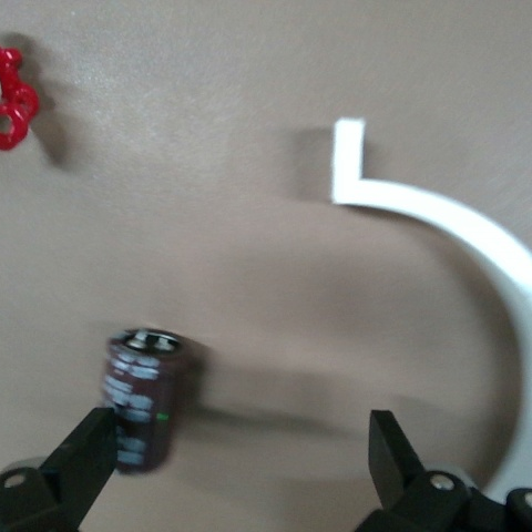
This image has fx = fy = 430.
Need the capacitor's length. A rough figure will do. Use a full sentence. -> Along its longest axis, the capacitor measures 5cm.
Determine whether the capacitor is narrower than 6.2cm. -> yes
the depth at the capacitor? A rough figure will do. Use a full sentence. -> The estimated depth of the capacitor from the camera is 14cm.
